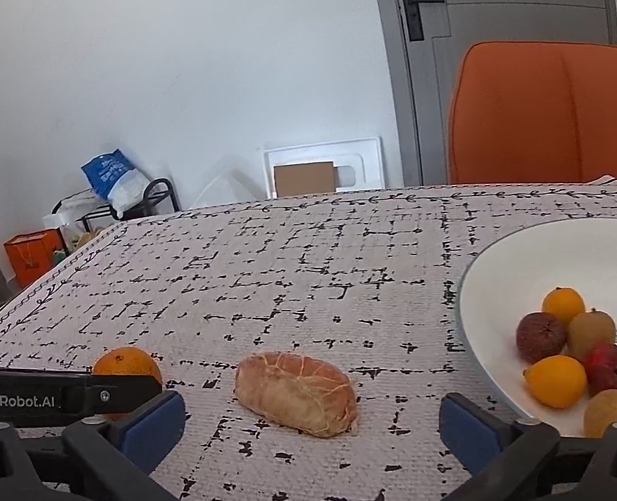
### Please tell me the depth of the point at [256, 61] as seen from the camera.
63.8 inches

### What's the depth to the point at [363, 2]?
56.1 inches

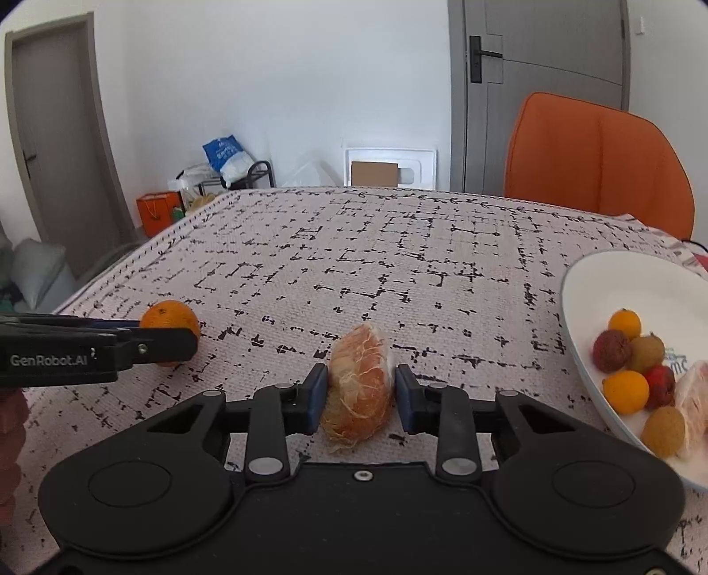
### Please tell me the depth of the point at [414, 419] as seen from the camera.
3.7 inches

### What's the depth to the point at [300, 26]?
49.9 inches

